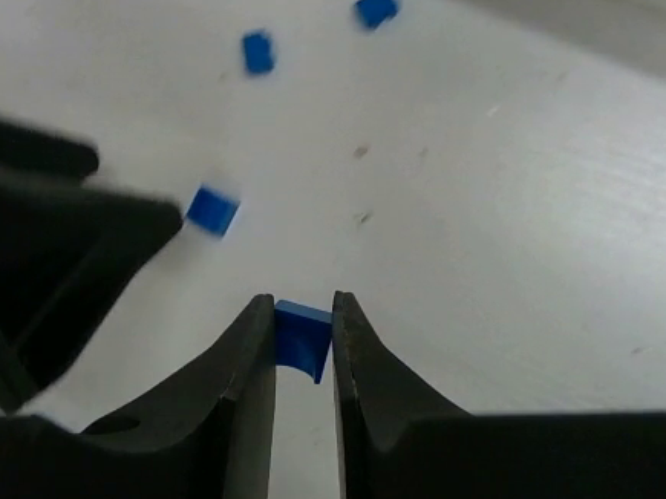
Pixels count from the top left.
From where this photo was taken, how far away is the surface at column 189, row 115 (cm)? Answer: The distance from the camera to the surface at column 189, row 115 is 26.1 cm.
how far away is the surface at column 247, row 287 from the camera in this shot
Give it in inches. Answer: The estimated depth of the surface at column 247, row 287 from the camera is 9.9 in.
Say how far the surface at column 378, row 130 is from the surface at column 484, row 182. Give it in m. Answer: As the crow flies, the surface at column 378, row 130 to the surface at column 484, row 182 is 0.046 m.
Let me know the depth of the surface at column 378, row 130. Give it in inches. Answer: The surface at column 378, row 130 is at a depth of 9.4 in.
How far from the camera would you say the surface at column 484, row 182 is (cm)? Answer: In camera coordinates, the surface at column 484, row 182 has a depth of 22.9 cm.
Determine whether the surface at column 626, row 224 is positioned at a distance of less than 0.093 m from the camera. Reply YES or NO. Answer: NO.
